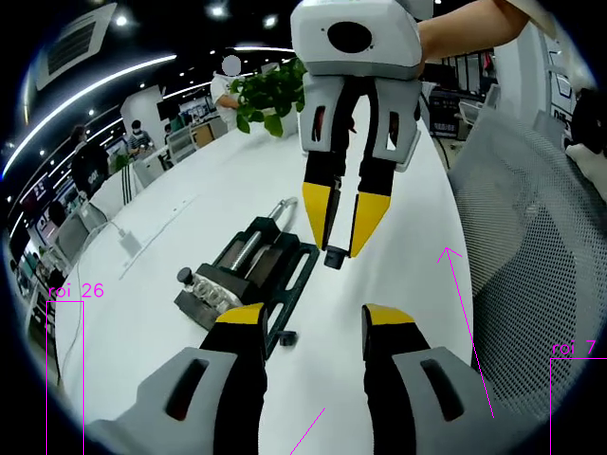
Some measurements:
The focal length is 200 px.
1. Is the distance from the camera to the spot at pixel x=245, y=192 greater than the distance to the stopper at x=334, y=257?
Yes.
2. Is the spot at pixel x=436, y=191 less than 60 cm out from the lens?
Yes.
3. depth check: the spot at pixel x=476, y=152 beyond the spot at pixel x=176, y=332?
Yes.
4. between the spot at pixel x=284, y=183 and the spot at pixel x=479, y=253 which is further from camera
The spot at pixel x=284, y=183.
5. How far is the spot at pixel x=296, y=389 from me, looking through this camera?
12.5 cm.
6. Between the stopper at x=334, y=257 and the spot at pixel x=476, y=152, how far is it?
30.7 cm.
